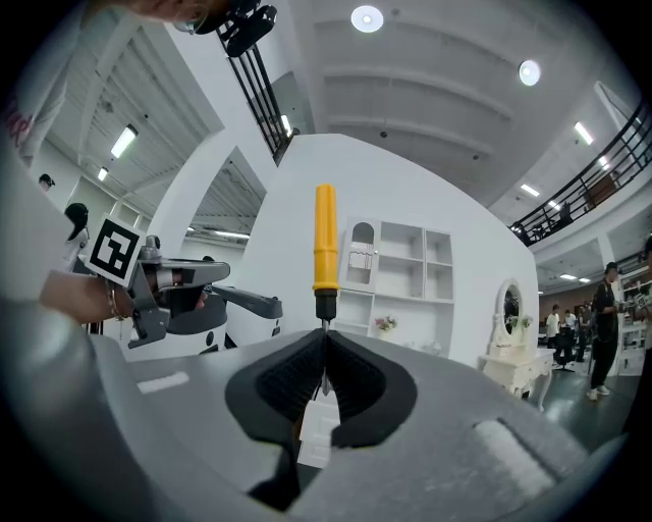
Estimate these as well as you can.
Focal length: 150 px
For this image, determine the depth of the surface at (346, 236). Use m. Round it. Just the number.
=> 1.3
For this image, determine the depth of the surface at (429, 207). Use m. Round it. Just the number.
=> 1.6
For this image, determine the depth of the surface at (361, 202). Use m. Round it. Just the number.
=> 1.7
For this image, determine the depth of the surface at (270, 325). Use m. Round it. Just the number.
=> 0.9
